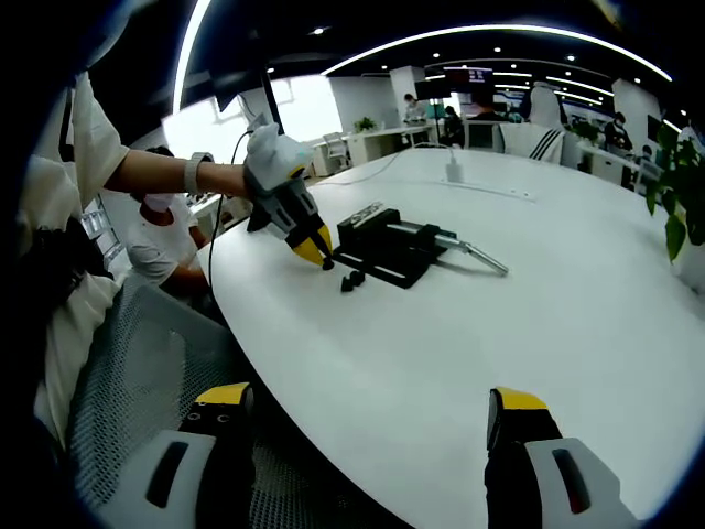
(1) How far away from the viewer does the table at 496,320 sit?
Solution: It's 205 mm away.
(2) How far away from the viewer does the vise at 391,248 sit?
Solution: It's 300 mm away.
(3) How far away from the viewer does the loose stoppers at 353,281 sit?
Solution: It's 291 mm away.
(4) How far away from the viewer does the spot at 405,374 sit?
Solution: It's 187 mm away.
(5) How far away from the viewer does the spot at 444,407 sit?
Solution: It's 154 mm away.
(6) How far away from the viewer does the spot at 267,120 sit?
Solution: It's 684 mm away.
